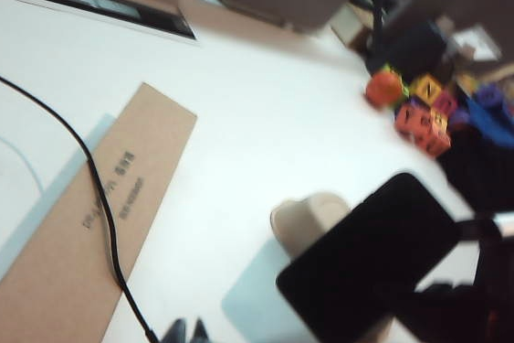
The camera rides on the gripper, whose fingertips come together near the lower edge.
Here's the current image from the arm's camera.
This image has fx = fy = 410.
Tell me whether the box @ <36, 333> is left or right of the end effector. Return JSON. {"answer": "left"}
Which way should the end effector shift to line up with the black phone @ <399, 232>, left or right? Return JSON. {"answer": "right"}
